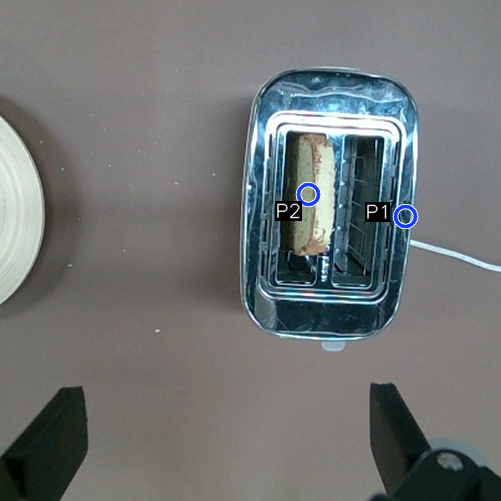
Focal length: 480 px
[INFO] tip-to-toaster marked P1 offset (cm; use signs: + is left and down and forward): (-14.7, -2.8, +28.2)
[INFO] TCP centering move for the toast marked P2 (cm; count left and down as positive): (-5.5, -5.1)
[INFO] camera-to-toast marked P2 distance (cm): 41.2
